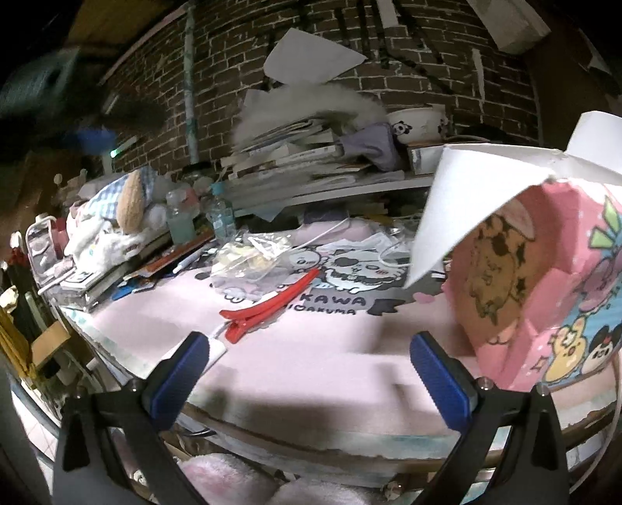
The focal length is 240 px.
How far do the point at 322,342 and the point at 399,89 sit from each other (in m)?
0.686

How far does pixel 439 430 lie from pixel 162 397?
136mm

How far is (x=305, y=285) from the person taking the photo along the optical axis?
0.242 meters

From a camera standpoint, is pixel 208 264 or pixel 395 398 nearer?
pixel 395 398

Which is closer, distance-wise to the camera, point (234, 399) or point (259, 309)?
point (234, 399)

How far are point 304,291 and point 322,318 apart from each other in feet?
0.167

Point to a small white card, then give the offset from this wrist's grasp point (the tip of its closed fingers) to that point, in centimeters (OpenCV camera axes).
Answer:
[216,350], offset (-7.4, 3.0, 3.4)

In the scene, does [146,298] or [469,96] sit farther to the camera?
[469,96]

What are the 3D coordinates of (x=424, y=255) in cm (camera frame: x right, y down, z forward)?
(5.2, -0.4, 10.0)

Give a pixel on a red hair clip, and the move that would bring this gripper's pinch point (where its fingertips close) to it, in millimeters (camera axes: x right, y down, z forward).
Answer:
(268, 307), offset (-39, 3, 80)

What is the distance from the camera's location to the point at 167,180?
396 millimetres

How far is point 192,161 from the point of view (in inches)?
27.81

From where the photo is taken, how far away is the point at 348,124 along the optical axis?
0.458 metres

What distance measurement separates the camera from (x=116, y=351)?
170mm

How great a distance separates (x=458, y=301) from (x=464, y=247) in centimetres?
4.8

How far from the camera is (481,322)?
128mm

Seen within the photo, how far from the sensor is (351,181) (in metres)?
0.339

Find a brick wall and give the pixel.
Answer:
(408, 58)

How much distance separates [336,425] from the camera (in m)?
0.112

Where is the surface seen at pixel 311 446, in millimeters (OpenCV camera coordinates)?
(0, 99, 101)

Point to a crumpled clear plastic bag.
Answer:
[249,260]
